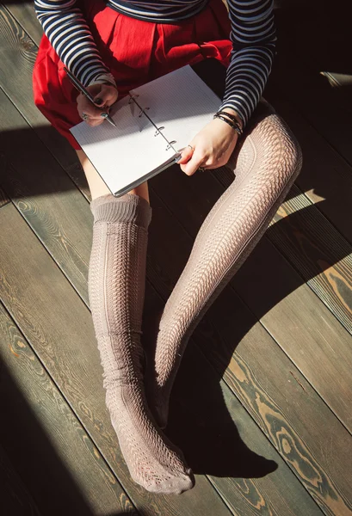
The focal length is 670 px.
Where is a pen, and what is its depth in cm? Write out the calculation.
Position in the image: (87, 94)
Opposite edges: (64, 66), (115, 126)
Apparent size = √((115 − 64)² + (126 − 66)²) = 79 px
Physical size ≈ 12.2 cm
Distance = focal length × physical size / apparent size = 670 × 12.2 / 79 = 103.5 cm
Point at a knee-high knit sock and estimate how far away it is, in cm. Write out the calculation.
Position in the image: (225, 241)
Opposite edges: (151, 406), (282, 122)
Apparent size = √((282 − 151)² + (406 − 122)²) = 313 px
Physical size ≈ 51.3 cm
Distance = focal length × physical size / apparent size = 670 × 51.3 / 313 = 109.8 cm
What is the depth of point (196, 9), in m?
1.10
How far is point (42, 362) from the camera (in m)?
1.24
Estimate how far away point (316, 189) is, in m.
1.33
